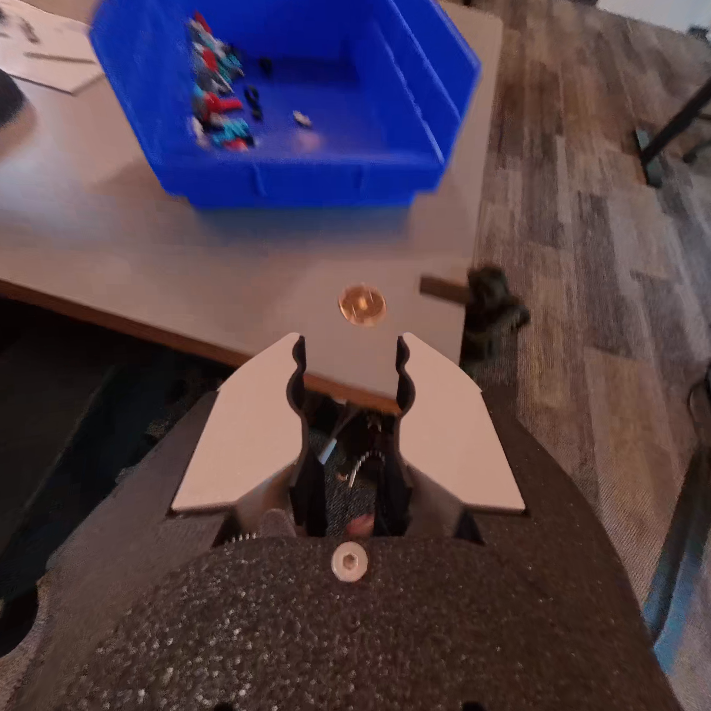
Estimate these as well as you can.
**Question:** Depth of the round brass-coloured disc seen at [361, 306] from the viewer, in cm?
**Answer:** 21.6cm

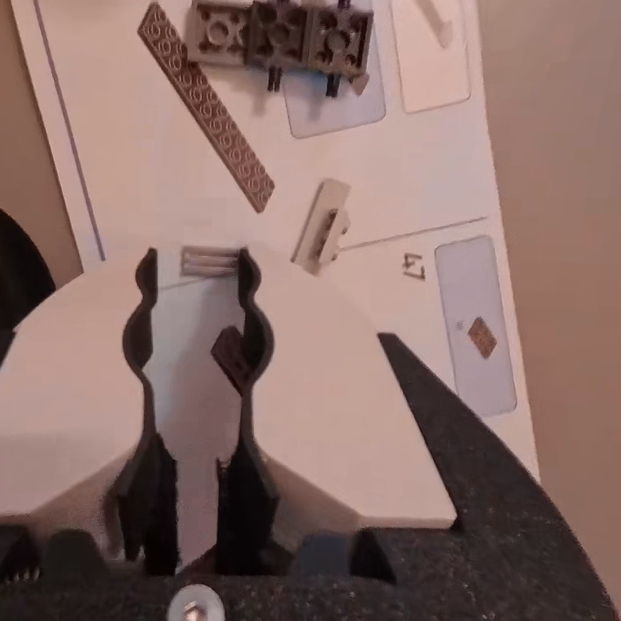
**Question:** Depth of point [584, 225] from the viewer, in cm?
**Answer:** 16.7cm

